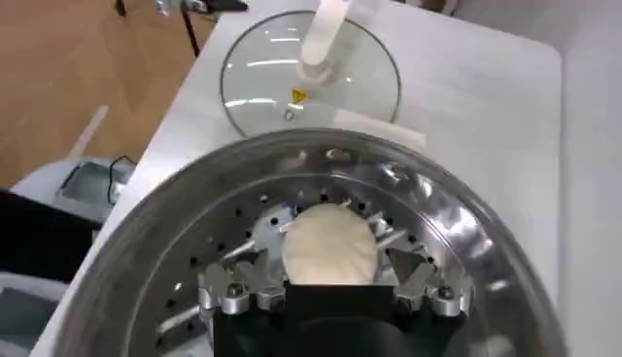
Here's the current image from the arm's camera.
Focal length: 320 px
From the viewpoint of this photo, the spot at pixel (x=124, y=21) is 152.0 cm away.
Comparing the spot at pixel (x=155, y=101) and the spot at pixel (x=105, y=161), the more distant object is the spot at pixel (x=155, y=101).
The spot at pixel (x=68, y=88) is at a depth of 137.2 cm.
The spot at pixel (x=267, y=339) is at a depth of 11.2 cm.
